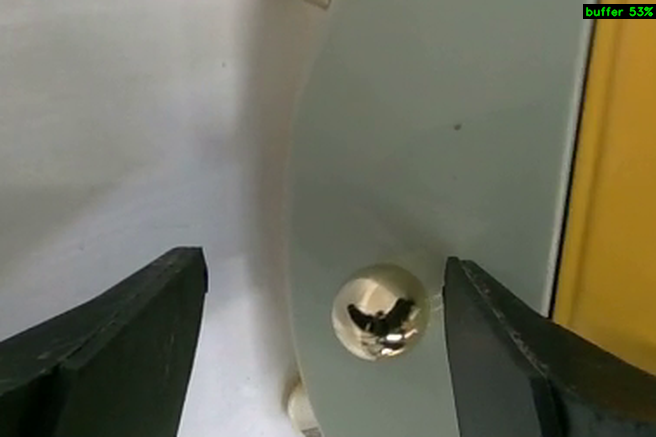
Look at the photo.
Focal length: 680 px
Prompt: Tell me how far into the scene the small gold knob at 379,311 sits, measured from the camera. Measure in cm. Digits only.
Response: 14.6

